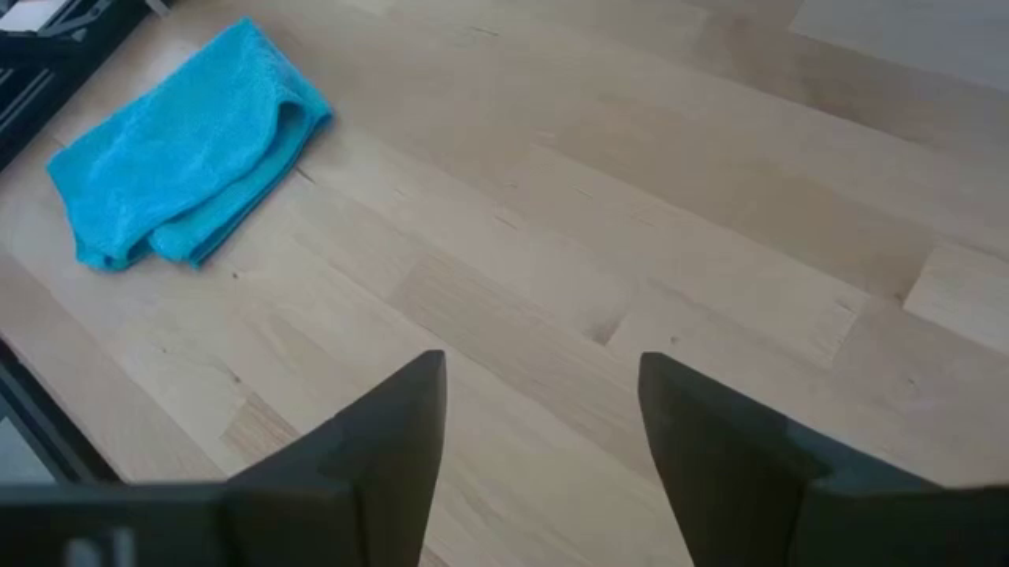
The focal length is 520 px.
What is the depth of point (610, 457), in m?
0.264
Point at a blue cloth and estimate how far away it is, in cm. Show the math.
Position in the image: (163, 178)
Endpoints: (78, 247), (305, 79)
Span in the image = √((305 − 78)² + (247 − 79)²) = 282 px
Physical span ≈ 22.8 cm
Distance from the camera = focal length × physical span ÷ span in the image = 520 × 22.8 ÷ 282 = 42.0 cm
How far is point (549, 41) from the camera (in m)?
0.367
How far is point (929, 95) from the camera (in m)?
0.287
